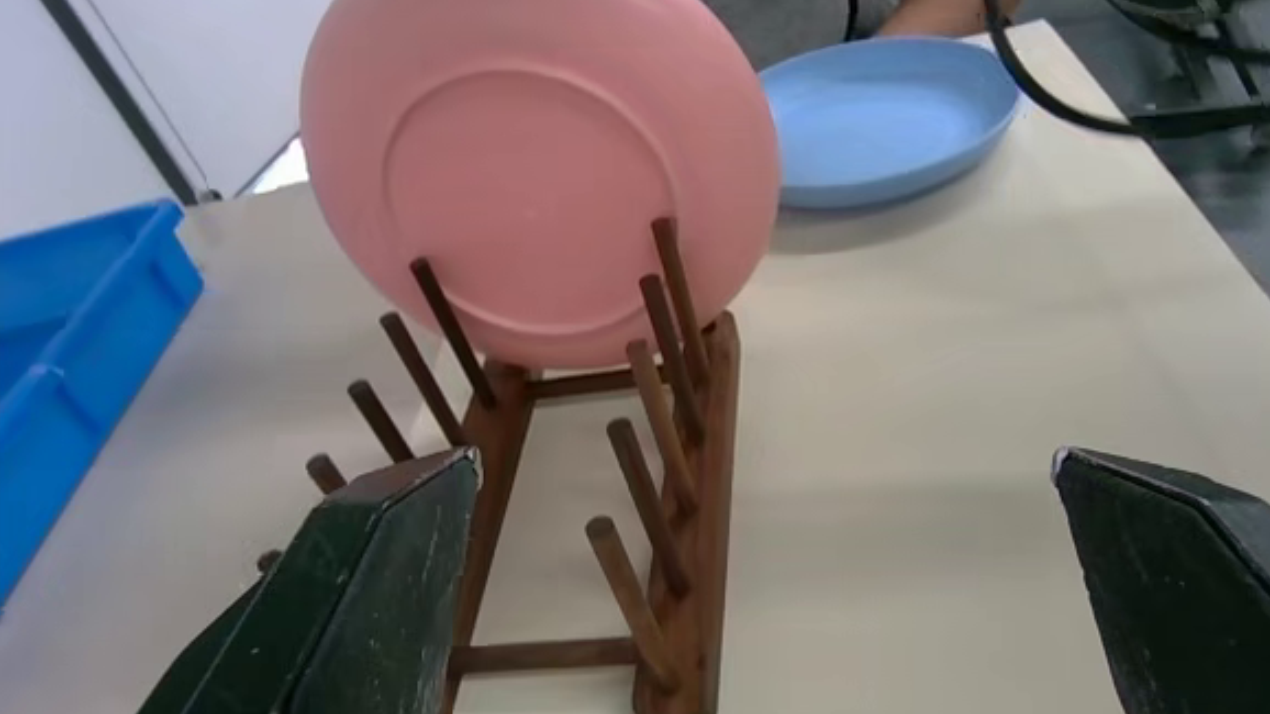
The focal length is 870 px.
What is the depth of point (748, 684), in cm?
27.3
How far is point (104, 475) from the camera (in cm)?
46.0
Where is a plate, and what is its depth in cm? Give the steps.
Position in the image: (519, 95)
Edge pixels: (317, 32), (761, 254)
Size in the image = sqrt((761 - 317)^2 + (254 - 32)^2) = 496 px
True size: about 17.7 cm
Depth = focal length * true size / size in the image = 870 * 17.7 / 496 = 31.0 cm
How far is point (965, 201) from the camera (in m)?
0.452
